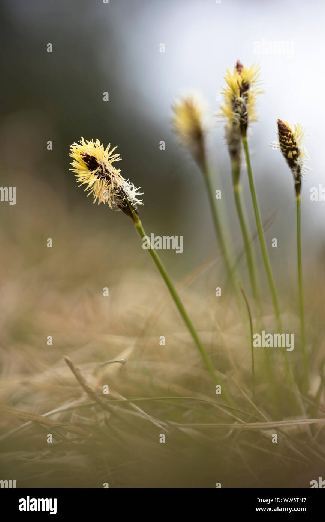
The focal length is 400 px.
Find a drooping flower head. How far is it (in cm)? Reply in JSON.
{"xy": [102, 175], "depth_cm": 9.1}
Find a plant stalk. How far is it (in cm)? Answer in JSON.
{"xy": [180, 308], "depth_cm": 9.1}
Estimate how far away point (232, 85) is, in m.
0.096
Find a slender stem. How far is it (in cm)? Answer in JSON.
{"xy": [250, 255], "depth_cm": 10.5}
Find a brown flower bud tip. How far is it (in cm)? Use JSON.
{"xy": [287, 144], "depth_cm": 9.1}
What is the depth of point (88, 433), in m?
0.097
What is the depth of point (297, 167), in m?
0.094
